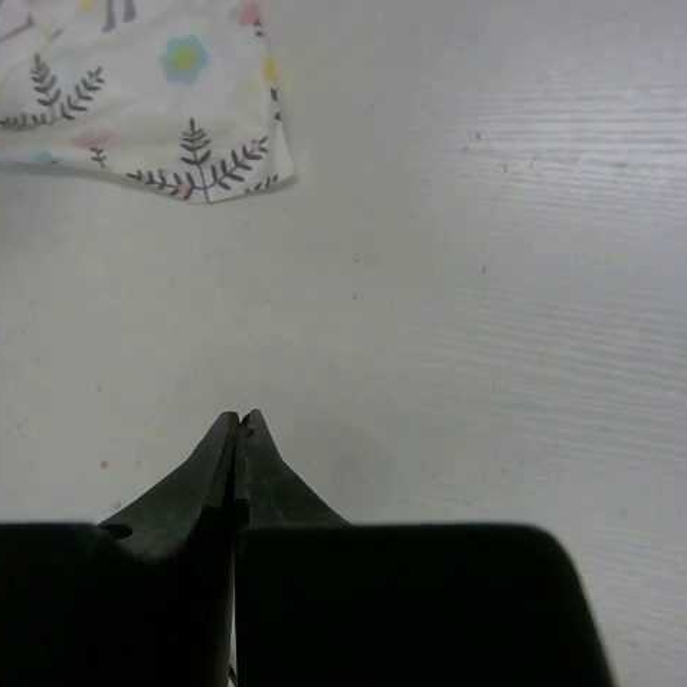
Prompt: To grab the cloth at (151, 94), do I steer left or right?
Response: Easy: left.

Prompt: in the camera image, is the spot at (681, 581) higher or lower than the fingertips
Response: In the camera image, the spot at (681, 581) appears lower than the fingertips.

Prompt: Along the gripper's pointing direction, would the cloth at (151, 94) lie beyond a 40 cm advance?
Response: No.

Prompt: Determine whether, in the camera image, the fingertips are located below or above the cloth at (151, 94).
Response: In the camera image, the fingertips are below the cloth at (151, 94).

